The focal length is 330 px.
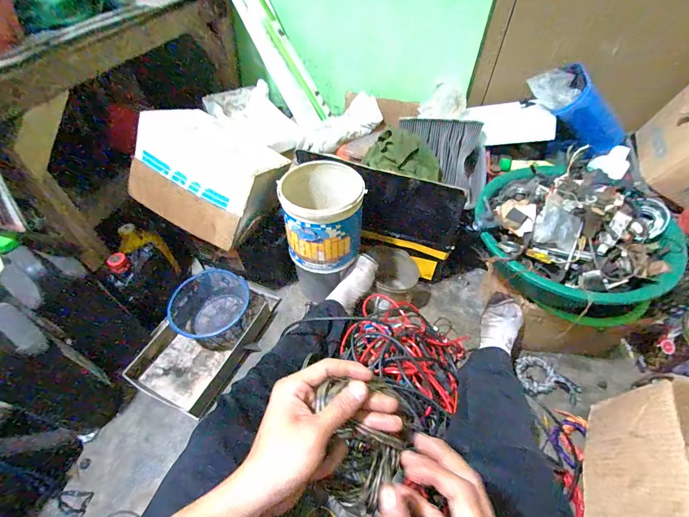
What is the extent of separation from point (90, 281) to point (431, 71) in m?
0.992

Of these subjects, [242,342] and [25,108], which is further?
[242,342]

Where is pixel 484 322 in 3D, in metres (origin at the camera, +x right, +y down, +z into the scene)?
(0.304, 0.138, 0.721)

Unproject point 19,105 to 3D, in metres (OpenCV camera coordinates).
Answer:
(-0.514, -0.242, 0.527)

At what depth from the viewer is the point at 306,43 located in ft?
3.155

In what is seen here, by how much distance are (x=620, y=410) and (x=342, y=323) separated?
55.1 cm

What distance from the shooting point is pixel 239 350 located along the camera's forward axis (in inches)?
31.37

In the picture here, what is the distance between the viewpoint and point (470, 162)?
33.28 inches

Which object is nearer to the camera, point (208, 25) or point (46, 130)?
point (46, 130)

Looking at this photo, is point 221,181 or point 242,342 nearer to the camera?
point 221,181

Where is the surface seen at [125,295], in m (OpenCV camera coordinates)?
(-0.503, 0.086, 0.765)

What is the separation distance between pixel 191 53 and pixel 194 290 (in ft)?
1.988

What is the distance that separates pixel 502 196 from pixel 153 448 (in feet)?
3.034

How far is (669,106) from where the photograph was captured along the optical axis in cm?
75.4

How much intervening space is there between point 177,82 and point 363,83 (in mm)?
510

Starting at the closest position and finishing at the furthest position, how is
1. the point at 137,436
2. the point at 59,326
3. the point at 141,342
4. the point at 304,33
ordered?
the point at 59,326 < the point at 137,436 < the point at 141,342 < the point at 304,33

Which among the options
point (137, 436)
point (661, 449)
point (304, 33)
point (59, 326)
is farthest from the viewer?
point (304, 33)

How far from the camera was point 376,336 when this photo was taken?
717mm

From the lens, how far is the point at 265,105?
1.049 meters

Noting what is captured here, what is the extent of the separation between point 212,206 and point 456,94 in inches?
26.16

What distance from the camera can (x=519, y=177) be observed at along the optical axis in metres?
0.725

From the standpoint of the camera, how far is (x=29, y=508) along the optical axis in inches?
25.05

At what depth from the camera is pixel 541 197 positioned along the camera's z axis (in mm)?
620
